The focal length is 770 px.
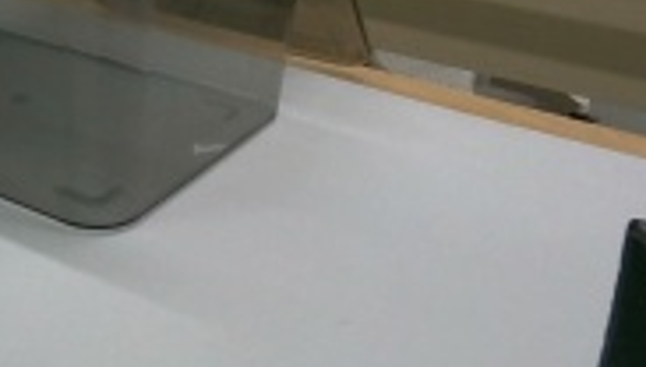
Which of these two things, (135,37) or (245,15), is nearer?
(135,37)

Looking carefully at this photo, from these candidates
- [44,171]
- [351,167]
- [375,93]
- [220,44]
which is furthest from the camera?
[375,93]

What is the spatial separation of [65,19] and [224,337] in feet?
0.380

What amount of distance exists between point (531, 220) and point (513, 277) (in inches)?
1.97

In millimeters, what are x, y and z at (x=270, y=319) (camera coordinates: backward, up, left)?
(-253, -45, 18)

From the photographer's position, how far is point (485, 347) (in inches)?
10.26

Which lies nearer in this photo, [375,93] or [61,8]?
[61,8]

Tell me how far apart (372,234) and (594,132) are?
228 mm

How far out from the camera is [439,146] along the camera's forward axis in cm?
40.2

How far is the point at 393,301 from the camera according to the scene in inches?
10.85

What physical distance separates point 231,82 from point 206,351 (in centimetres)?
13.8

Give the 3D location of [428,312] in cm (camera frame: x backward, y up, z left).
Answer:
(-27.4, -4.4, -3.5)

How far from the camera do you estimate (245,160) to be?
35.4 centimetres

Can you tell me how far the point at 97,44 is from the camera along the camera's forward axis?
0.247 m

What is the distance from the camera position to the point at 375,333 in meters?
0.257

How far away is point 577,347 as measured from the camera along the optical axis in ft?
0.885

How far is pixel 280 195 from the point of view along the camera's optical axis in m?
0.330

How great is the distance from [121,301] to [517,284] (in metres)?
0.146

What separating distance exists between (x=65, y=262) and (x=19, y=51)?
76 mm

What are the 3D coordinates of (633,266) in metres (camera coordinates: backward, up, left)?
(-0.097, -0.010, -0.035)

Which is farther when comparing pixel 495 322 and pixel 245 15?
pixel 245 15

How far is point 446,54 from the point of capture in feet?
5.040

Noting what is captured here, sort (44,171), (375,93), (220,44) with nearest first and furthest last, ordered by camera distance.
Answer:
1. (44,171)
2. (220,44)
3. (375,93)
